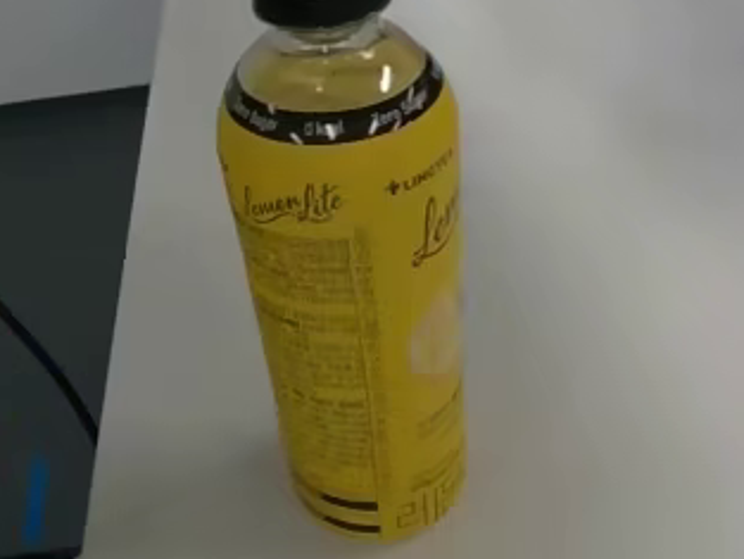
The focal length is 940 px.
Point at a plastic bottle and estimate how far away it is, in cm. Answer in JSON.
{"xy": [348, 229], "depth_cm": 22.7}
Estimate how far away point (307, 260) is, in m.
0.235
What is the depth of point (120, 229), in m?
1.621
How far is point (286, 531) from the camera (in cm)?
32.6
